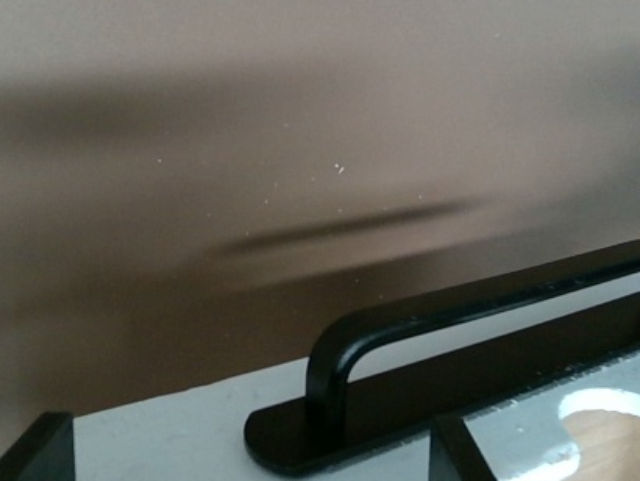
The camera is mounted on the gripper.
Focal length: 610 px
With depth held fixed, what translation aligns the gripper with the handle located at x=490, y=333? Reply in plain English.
8.6 cm to the right and 0.5 cm up, then it's aligned.
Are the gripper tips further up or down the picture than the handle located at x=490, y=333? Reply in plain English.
In the picture, the gripper tips appear further down.
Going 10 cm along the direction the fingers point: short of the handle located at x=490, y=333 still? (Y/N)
N.
